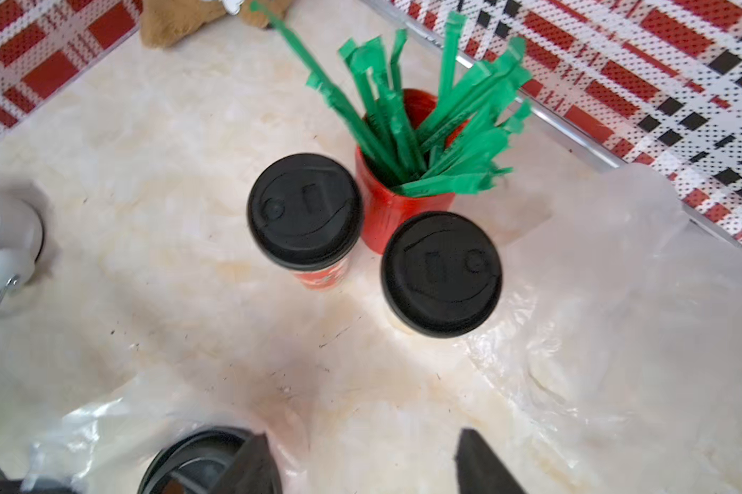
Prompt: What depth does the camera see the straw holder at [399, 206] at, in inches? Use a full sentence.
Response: From where the picture was taken, the straw holder at [399, 206] is about 12.0 in away.

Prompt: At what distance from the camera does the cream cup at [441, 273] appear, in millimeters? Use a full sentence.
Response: The depth of the cream cup at [441, 273] is 252 mm.

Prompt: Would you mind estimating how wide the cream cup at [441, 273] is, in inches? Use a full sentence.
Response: The width across the cream cup at [441, 273] works out to 3.4 in.

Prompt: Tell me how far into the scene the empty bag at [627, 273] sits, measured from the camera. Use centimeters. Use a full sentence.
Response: The range from the camera to the empty bag at [627, 273] is 44.2 cm.

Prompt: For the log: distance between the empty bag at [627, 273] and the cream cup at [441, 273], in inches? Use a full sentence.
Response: The empty bag at [627, 273] and the cream cup at [441, 273] sit about 13.2 in from each other.

